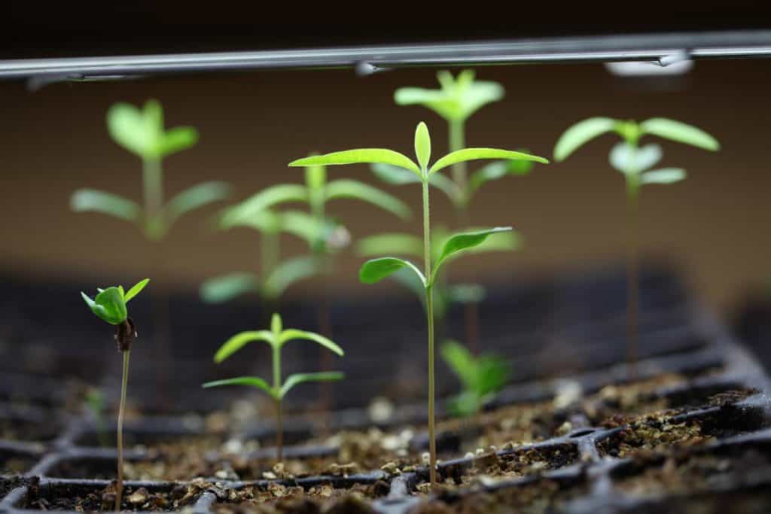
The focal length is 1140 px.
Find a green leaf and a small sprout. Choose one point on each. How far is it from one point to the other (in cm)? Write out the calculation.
Green leaf: at (360, 159), depth ≈ 20.5 cm
Small sprout: at (449, 246), depth ≈ 20.3 cm
Offset across the image ≈ 2.2 cm
Depth offset = 20.5 - 20.3 = 0.2 cm
Straight-line distance = √(offset across the image² + depth offset²) = √(2.2² + 0.2²) = 2.2 cm
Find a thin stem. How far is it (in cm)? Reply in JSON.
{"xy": [431, 327], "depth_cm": 20.9}
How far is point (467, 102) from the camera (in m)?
0.256
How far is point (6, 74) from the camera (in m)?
0.219
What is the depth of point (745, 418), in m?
0.210
